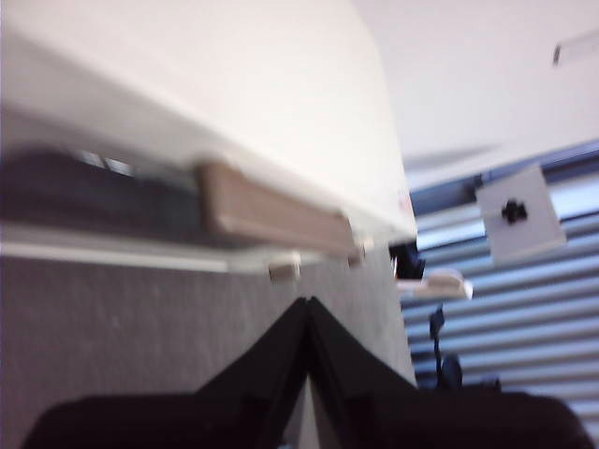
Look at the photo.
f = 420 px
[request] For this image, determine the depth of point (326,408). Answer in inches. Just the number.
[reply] 3.7
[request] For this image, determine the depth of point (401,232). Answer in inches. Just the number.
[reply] 13.5
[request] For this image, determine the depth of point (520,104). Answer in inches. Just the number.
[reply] 40.9
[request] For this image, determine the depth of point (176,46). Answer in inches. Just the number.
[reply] 5.2
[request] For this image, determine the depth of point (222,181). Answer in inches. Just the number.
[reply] 6.0
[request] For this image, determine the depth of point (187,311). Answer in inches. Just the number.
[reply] 15.3
